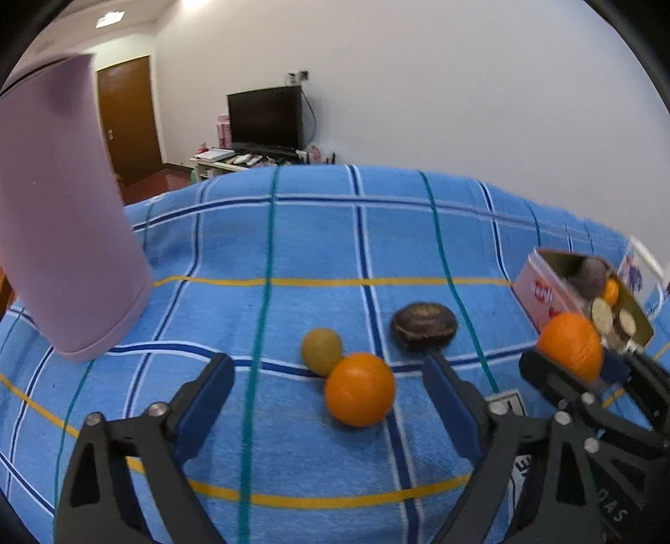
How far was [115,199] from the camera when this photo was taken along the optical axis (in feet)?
0.468

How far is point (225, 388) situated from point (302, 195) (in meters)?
0.180

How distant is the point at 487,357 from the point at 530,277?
0.324 ft

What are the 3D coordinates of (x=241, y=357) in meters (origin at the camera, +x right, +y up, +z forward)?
(-0.053, -0.044, 0.146)

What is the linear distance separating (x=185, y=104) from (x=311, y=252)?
325.2cm

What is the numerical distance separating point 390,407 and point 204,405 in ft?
0.293

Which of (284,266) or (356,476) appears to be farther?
(284,266)

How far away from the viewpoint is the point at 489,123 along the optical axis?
2.641 ft

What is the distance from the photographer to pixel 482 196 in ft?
0.780

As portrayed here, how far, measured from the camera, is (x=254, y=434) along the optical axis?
0.370 ft

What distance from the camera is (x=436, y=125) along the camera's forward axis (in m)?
0.979

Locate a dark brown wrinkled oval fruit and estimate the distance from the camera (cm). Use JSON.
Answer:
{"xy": [424, 327], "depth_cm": 14.5}

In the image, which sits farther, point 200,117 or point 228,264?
point 200,117

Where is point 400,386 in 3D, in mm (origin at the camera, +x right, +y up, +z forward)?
(43, -60, 141)

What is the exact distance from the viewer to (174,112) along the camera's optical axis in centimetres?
229.5

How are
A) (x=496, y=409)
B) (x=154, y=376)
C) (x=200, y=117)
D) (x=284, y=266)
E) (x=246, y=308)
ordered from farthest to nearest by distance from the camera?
(x=200, y=117)
(x=284, y=266)
(x=246, y=308)
(x=154, y=376)
(x=496, y=409)

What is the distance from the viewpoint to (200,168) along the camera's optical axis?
73.51 inches

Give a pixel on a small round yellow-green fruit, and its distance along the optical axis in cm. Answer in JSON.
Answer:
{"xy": [321, 350], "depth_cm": 13.9}

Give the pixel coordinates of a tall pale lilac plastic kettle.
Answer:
[63,218]

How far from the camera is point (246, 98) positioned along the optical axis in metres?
1.394

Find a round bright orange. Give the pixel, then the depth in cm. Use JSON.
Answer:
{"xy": [360, 396], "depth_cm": 11.1}
